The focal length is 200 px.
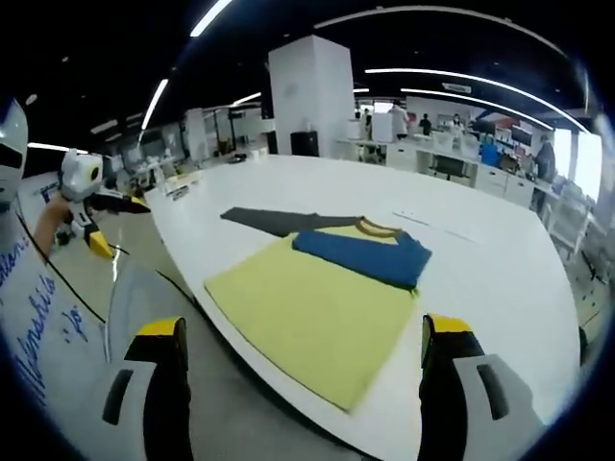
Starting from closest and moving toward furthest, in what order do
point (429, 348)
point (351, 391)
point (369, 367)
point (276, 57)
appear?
point (429, 348), point (351, 391), point (369, 367), point (276, 57)

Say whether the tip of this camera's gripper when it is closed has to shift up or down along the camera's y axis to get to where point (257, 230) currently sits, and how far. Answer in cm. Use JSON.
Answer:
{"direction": "up", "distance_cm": 5.8}

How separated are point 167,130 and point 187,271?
21.377ft

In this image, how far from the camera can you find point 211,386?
0.699ft

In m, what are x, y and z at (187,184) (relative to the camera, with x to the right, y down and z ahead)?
(-0.774, -0.309, 1.179)

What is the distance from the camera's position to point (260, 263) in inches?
17.47

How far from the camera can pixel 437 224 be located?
52.8 centimetres

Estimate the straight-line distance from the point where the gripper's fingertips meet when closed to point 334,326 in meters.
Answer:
0.19

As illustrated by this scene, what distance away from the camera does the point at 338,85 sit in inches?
104.71

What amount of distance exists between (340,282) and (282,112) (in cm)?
342.9

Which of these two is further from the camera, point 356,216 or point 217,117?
point 217,117

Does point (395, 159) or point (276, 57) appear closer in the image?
point (395, 159)

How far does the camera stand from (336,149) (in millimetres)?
3060

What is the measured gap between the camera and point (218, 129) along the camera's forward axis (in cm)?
565.6

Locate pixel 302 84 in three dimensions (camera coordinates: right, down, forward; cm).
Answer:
(-2.3, -225.3, 252.4)

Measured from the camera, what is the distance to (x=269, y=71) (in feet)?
9.24

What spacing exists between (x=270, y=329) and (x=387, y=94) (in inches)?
298.37

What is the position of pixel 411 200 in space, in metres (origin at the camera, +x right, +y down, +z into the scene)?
(0.408, -0.117, 0.687)

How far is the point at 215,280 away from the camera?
1.314 feet

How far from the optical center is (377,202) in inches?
27.22

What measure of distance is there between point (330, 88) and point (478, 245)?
309.7 cm

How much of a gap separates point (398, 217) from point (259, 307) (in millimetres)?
477

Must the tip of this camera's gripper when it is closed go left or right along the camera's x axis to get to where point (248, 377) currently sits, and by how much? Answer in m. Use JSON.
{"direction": "left", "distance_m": 0.094}

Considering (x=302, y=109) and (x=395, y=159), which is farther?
(x=302, y=109)

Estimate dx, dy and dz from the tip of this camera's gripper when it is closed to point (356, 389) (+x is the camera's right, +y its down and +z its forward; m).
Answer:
(0.057, 0.149, 0.069)

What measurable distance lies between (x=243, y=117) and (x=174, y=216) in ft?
20.87

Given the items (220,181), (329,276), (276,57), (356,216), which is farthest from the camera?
(276,57)
